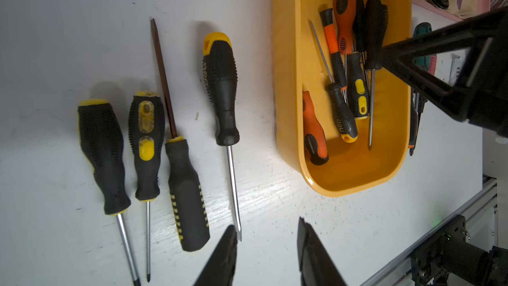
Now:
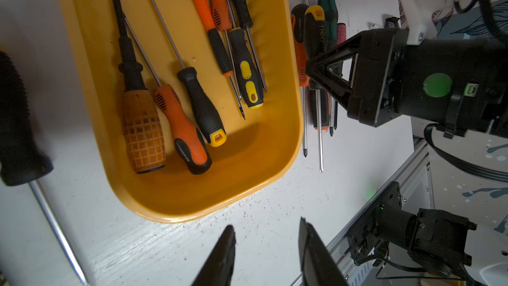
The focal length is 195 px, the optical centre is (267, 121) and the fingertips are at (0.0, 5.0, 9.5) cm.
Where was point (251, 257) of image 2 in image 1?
[335, 249]
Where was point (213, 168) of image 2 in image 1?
[328, 163]
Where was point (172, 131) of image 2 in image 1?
[304, 128]
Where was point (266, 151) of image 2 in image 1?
[369, 157]
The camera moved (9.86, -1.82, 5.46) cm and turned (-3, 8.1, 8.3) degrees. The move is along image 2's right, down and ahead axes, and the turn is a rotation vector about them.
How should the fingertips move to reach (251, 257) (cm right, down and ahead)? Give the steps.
Same point in image 1: (335, 249)
Lens distortion: small
Without the rotation = (335, 249) rotated by (3, -8.1, -8.3) degrees = (319, 222)
Parallax in x = 319 - 251 = 68 px
Pixels from centre = 319 - 267 = 52 px
Depth = (focal length * move right - pixels from centre * move ahead) / parallax = (195 * 9.86 - 52 * 5.46) / 68 = (1922.7 - 283.92) / 68 = 1638.78 / 68 = 24.1 cm
Right of the camera: about -1.9 cm
Down from the camera: about 15.7 cm
Offset = (right, down, depth) - fingertips = (-1.9, 15.7, 24.1) - (0.0, 5.0, 9.5) = (-1.9, 10.7, 14.6) cm
Between the fingers? no
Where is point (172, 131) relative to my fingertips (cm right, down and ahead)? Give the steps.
Same point in image 1: (304, 128)
Lens distortion: small
Without the rotation = (304, 128) rotated by (3, -8.1, -8.3) degrees = (276, 114)
Parallax in x = 276 - 172 = 104 px
Pixels from centre = 276 - 267 = 9 px
Depth = (focal length * move right - pixels from centre * move ahead) / parallax = (195 * 9.86 - 9 * 5.46) / 104 = (1922.7 - 49.14) / 104 = 1873.56 / 104 = 18.0 cm
Right of the camera = (x - centre x) * depth / focal length = (172 - 267) * 18.0 / 195 = -8.8 cm
Down from the camera = (y - centre y) * depth / focal length = (131 - 121) * 18.0 / 195 = 0.9 cm
Offset = (right, down, depth) - fingertips = (-8.8, 0.9, 18.0) - (0.0, 5.0, 9.5) = (-8.8, -4.1, 8.5) cm
Between the fingers? no
